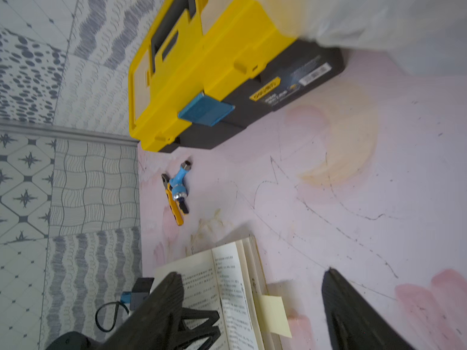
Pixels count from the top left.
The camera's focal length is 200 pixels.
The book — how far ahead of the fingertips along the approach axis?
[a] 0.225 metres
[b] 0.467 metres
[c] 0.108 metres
[a] 0.225 metres
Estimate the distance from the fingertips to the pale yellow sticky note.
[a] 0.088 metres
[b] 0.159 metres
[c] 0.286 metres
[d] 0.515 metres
[c] 0.286 metres
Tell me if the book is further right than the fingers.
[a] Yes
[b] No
[b] No
